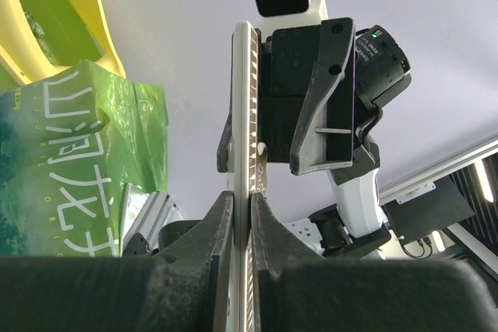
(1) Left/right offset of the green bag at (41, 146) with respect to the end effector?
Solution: 15.9 cm to the left.
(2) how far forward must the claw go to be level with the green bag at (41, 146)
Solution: The green bag at (41, 146) is 8.3 cm ahead.
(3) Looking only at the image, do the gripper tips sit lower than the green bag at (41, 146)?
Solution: Yes.
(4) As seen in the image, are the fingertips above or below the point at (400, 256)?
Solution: In the image, the fingertips are above the point at (400, 256).
